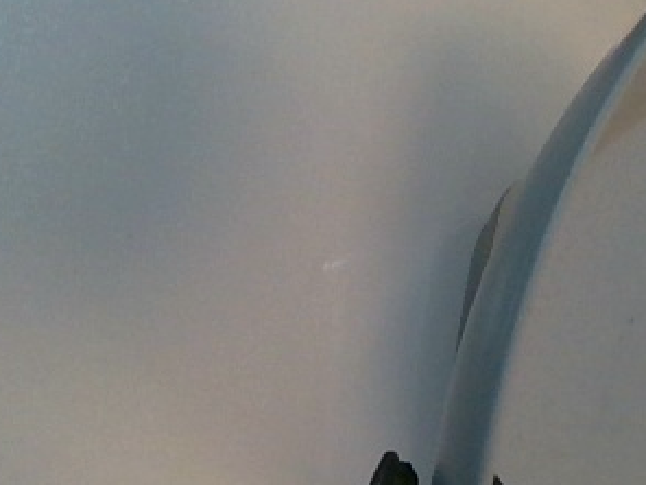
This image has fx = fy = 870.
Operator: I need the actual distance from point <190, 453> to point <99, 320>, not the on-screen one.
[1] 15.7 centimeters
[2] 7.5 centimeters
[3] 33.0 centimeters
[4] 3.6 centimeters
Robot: 2
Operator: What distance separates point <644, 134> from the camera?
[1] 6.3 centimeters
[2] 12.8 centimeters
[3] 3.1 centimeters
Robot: 2
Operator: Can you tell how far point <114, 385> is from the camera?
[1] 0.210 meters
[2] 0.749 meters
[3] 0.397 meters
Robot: 3
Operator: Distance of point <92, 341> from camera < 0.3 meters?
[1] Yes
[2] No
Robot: 2
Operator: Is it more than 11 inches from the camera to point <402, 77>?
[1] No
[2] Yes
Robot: 2
